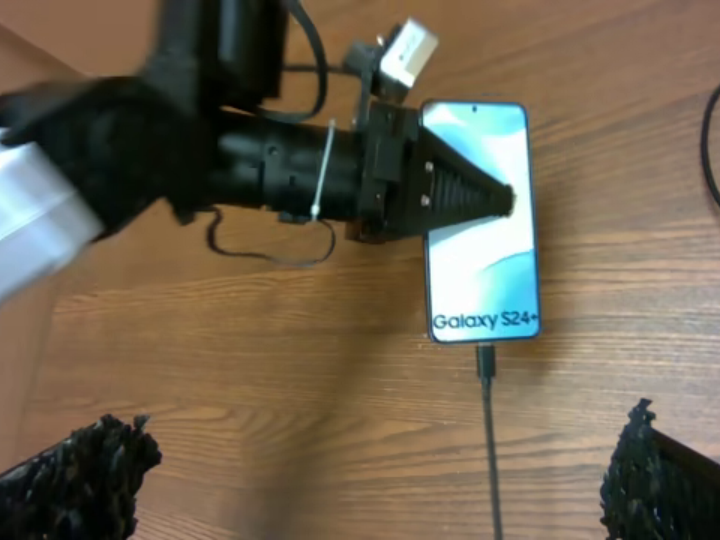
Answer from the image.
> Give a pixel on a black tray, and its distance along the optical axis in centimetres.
Not in frame.
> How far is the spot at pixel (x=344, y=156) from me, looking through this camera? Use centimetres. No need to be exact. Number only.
28
